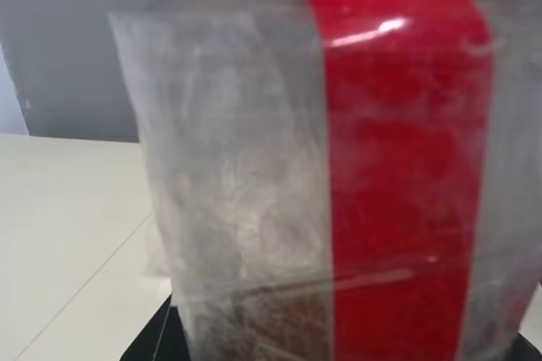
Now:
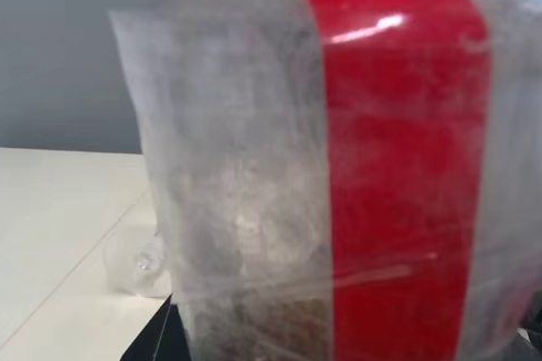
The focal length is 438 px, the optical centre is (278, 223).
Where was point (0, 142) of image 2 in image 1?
[43, 133]
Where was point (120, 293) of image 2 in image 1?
[160, 275]
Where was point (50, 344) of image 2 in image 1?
[94, 320]
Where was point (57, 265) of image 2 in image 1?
[100, 247]
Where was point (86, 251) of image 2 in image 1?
[126, 235]
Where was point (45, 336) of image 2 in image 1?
[90, 312]
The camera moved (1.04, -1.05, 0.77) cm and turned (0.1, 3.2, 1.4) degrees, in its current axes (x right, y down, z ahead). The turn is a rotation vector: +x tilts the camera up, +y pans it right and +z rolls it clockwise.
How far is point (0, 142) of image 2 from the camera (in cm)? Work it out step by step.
Match in image 1: (43, 133)
Lens distortion: small
With the camera's turn undone = (43, 133) rotated by (-0.1, -3.2, -1.4) degrees = (8, 137)
Shift in x = 8 - 0 = 8 px, too small to triangulate
Estimated depth ~ 75.5 cm
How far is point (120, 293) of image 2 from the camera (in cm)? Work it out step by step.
Match in image 1: (160, 275)
Lens distortion: small
With the camera's turn undone = (160, 275) rotated by (-0.1, -3.2, -1.4) degrees = (135, 280)
Shift in x = 135 - 120 = 15 px
Pixels from centre = 135 - 278 = -143 px
Depth = (focal length * move right - pixels from centre * move ahead) / shift = (438 * 1.04 - (-143) * 0.77) / 15 = (455.52 - (-110.11)) / 15 = 565.63 / 15 = 37.7 cm
